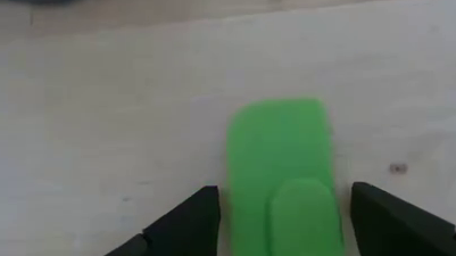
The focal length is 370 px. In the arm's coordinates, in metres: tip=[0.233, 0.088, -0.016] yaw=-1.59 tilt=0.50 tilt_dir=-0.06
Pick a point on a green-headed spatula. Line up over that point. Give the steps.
Green-headed spatula: pixel (281, 207)
Spot straight below the gripper: (281, 197)
Gap right in the image: about -0.001 m
Gap up in the image: about -0.002 m
Image right, in the arm's axes = (cos(yaw), sin(yaw)) = (cos(-1.59), sin(-1.59)) = (-0.019, -1.000)
Image up, in the arm's axes = (-sin(yaw), cos(yaw)) = (1.000, -0.019)
Move = gap right * image right + gap up * image up = -0.001 * (-0.019, -1.000) + (-0.002) * (1.000, -0.019) = (-0.002, 0.001) m
Target = tip + move = (0.233, 0.088) + (-0.002, 0.001) = (0.231, 0.089) m
Length of the move = sqrt((-0.002)^2 + 0.001^2) = 0.002 m
Lined up already (within 0.02 m)? 0.002 < 0.02, so yes
